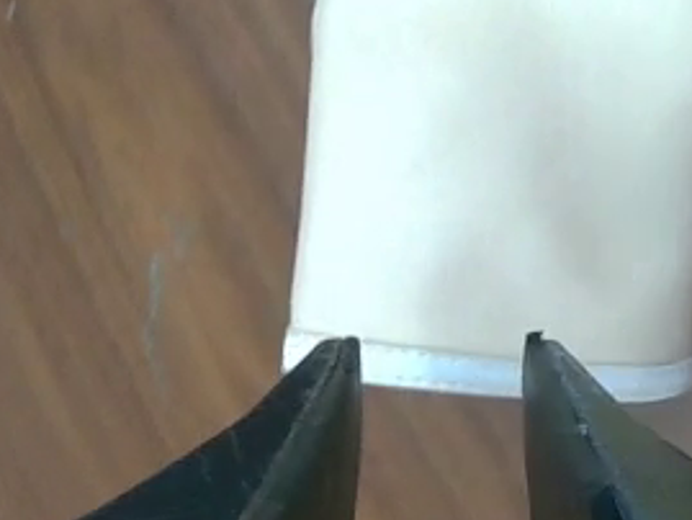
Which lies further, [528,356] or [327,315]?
[327,315]

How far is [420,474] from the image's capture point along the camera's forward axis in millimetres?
268

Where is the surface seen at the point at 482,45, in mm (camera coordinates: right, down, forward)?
(26, -40, 187)

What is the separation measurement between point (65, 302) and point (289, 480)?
249 mm

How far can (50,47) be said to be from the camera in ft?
0.99

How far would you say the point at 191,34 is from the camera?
272 mm

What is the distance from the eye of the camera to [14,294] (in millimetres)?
340

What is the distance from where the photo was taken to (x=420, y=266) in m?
0.20

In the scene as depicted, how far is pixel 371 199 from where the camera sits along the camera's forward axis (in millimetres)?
197

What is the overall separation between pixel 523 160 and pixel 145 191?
5.53 inches

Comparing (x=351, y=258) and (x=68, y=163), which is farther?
(x=68, y=163)

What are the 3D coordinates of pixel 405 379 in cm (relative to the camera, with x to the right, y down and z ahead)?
(1.2, 2.4, 20.2)

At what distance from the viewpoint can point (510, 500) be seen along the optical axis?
0.835 feet

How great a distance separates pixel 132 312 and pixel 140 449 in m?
0.05

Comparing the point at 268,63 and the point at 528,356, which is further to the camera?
the point at 268,63

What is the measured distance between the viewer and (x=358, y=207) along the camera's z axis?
0.650 feet

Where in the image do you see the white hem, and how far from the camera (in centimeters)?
(441, 364), 19.9 centimeters
